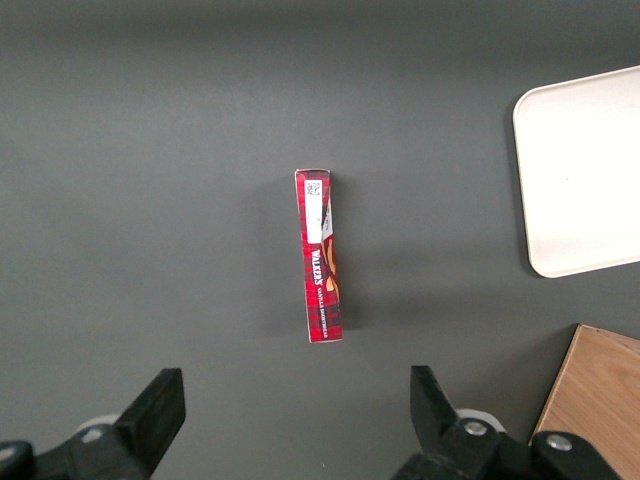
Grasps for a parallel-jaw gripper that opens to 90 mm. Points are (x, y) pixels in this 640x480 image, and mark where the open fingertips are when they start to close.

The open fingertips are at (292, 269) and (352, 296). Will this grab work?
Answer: Yes

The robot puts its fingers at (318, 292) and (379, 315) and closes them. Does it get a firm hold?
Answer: No

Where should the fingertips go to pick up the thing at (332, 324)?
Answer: [[296, 258], [342, 255]]

